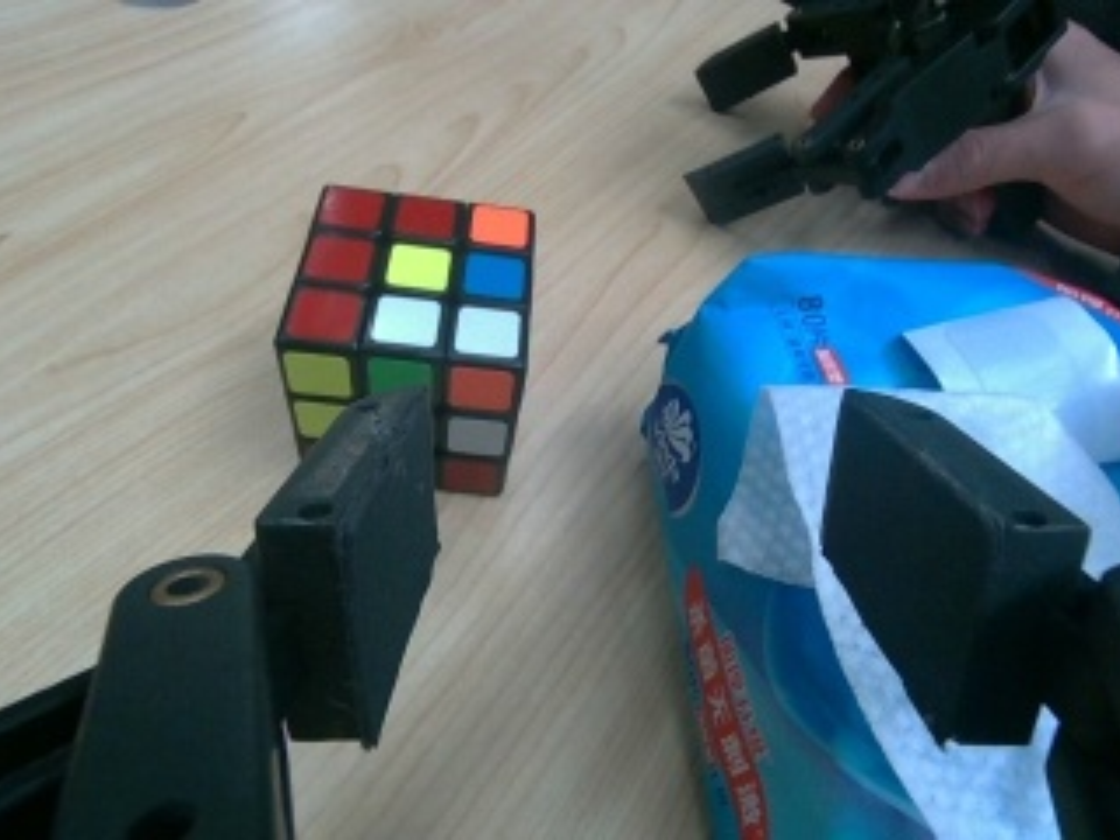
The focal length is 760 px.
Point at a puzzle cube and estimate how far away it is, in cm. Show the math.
Position in the image: (411, 288)
Edges: (282, 324), (525, 354)
Span in pixels = √((525 − 282)² + (354 − 324)²) = 245 px
True span ≈ 5.4 cm
Depth = focal length × true span / span in pixels = 760 × 5.4 / 245 = 16.8 cm
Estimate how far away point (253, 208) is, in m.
0.268
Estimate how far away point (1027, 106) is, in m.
0.267
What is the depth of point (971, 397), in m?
0.145
